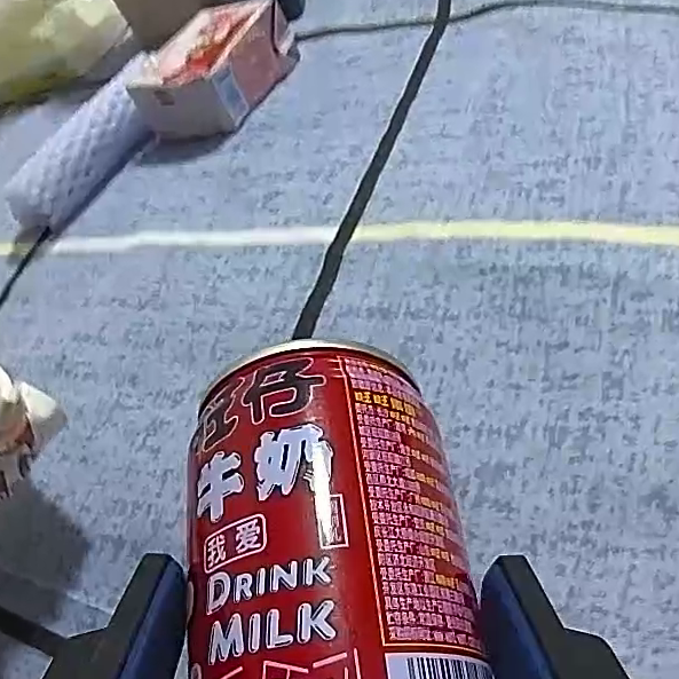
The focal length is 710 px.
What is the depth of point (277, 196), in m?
0.260
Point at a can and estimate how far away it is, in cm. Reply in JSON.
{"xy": [339, 670], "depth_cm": 9.3}
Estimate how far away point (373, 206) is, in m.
0.237
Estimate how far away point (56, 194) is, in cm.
29.7
